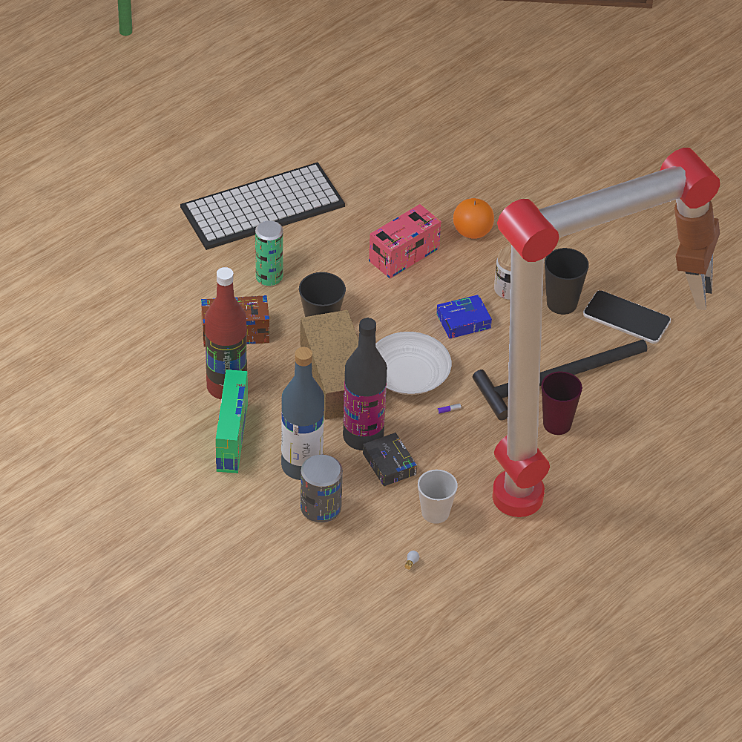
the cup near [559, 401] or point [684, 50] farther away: Point [684, 50].
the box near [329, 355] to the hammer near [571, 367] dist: 0.46m.
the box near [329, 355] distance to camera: 5.03m.
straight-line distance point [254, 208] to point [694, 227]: 1.11m.
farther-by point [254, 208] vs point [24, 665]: 0.74m.
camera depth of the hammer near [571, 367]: 5.09m.
